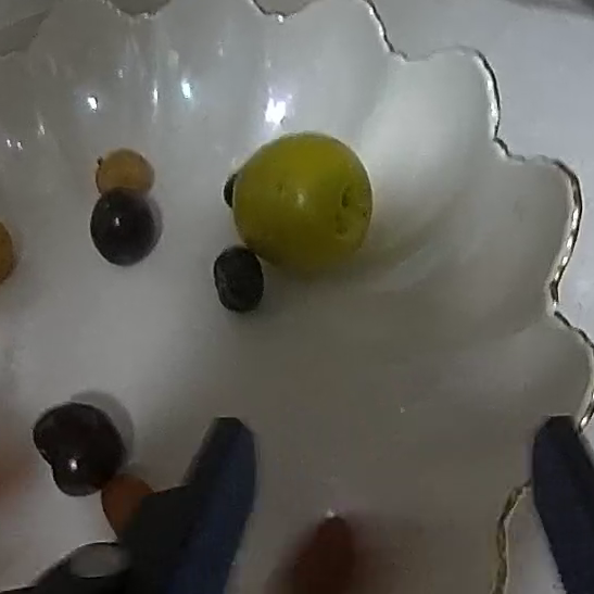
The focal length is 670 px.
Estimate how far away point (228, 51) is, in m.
0.260
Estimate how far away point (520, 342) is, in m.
0.178
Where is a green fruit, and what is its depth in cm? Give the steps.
Pixel: (302, 193)
Opposite edges: (302, 133), (302, 273)
Span in the image = 273 - 133 = 140 px
Real span ~ 4.7 cm
Distance from the camera = focal length * real span / span in the image = 670 * 4.7 / 140 = 22.5 cm
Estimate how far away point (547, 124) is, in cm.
30.8
